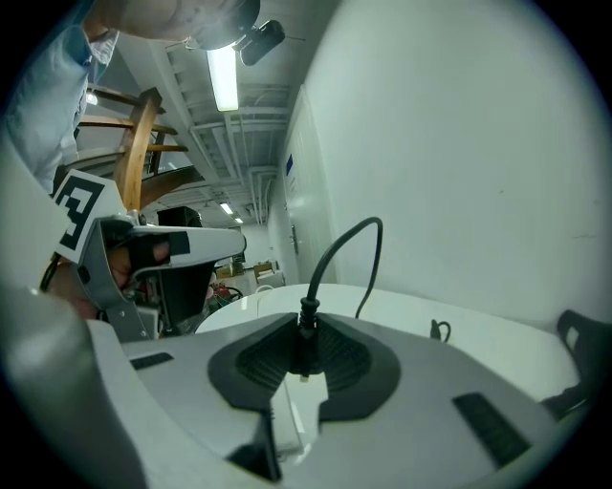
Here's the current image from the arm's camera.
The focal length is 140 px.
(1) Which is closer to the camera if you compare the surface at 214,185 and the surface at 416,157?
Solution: The surface at 416,157
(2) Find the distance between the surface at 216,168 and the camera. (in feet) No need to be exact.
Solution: 7 feet
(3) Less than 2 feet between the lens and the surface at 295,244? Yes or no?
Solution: No
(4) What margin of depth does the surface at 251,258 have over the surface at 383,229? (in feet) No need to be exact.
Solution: 10 feet
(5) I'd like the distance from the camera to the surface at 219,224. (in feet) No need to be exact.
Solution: 11 feet
